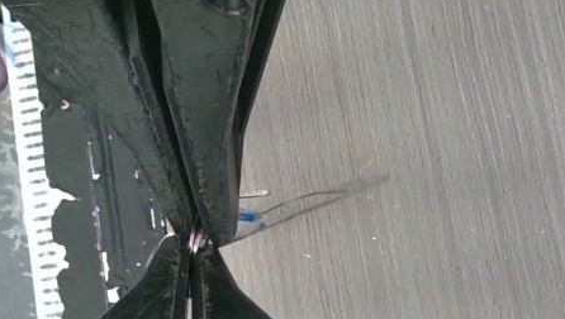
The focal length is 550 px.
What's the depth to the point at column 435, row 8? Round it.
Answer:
About 49 cm
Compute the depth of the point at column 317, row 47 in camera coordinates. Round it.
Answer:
About 48 cm
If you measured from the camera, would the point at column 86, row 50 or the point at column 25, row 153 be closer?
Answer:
The point at column 86, row 50
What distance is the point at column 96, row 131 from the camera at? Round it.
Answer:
About 47 cm
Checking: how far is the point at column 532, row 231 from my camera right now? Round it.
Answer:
About 47 cm
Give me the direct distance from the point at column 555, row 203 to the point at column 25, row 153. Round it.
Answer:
About 45 cm
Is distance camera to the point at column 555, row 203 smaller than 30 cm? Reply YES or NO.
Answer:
NO
